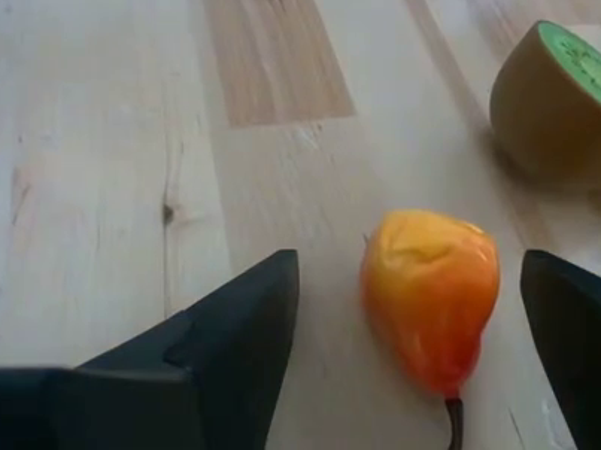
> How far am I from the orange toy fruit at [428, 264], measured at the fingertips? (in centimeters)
1.6 centimeters
